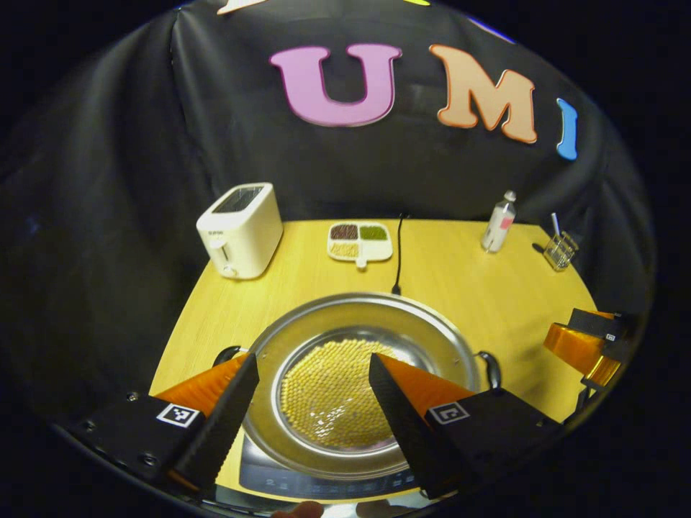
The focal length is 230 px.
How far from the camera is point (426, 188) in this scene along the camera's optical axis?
61.1 centimetres

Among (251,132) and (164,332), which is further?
(251,132)

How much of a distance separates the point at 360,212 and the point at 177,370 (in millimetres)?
662

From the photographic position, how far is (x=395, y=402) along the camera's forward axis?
99mm

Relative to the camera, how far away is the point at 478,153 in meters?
0.495

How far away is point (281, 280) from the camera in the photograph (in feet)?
1.602

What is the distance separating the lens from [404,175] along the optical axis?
1.930 feet

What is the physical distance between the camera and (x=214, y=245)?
1.307 feet

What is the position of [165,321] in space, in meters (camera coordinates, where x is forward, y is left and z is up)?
(0.402, 0.417, -0.172)

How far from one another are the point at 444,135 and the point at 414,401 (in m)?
0.633

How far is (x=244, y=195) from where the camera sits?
488 mm

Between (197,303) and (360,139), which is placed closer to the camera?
(197,303)

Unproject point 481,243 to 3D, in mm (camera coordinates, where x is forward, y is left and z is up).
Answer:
(607, -411, 52)

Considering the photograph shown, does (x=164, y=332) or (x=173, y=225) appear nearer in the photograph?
(x=164, y=332)

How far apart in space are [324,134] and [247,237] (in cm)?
36.5

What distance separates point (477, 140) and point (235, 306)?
2.489 ft

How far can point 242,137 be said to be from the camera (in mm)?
518
